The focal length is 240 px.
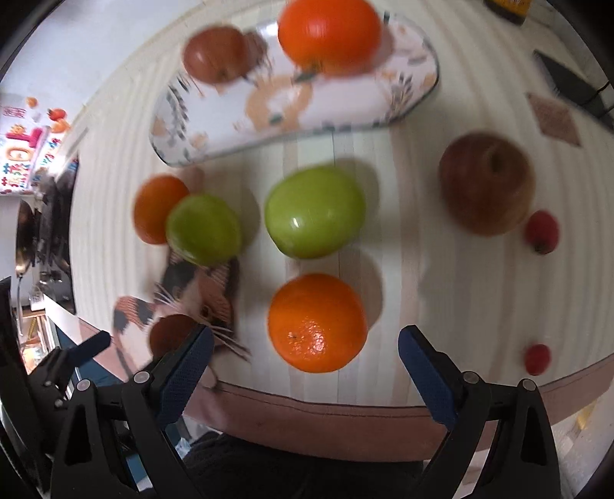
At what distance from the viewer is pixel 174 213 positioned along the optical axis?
0.499ft

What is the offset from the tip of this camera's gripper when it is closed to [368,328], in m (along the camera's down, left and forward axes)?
(0.012, -0.044, 0.031)

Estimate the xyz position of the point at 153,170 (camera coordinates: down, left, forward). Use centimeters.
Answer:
(-10.8, 18.1, 22.5)

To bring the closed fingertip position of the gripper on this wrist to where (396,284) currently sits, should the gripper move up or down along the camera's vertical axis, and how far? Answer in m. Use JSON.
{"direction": "up", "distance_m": 0.020}

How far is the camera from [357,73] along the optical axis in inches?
5.50

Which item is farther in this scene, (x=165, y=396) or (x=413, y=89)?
(x=413, y=89)

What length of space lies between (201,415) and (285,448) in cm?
11.0

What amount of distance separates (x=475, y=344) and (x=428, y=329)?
0.043 metres

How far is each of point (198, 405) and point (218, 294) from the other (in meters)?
0.150

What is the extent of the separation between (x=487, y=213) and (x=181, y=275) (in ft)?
0.822

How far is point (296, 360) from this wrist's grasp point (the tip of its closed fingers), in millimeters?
23

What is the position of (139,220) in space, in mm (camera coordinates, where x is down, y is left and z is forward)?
(-34, 140, 164)

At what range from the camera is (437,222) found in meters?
0.143

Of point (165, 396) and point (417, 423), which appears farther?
point (417, 423)

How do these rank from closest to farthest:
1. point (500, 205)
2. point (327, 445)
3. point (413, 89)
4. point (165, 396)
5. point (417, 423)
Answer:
point (165, 396) → point (500, 205) → point (413, 89) → point (417, 423) → point (327, 445)

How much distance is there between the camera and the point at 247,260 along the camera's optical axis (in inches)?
7.38

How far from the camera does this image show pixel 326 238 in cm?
12.4

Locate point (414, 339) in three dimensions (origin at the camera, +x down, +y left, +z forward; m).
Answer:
(0.034, -0.047, 0.091)

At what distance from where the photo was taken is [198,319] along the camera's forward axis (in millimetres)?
209

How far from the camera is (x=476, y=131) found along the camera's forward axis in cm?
12.6

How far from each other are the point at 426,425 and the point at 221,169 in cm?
28.8

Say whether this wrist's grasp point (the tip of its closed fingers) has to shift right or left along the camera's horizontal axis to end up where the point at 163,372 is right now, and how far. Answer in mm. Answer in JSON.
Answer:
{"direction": "left", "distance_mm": 53}

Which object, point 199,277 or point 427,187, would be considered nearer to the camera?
point 427,187

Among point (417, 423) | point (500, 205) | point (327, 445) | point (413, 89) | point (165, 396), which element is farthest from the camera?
point (327, 445)

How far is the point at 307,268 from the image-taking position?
0.173 metres

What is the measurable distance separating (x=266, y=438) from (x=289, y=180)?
0.240 meters

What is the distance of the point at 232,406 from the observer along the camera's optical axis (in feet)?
0.667
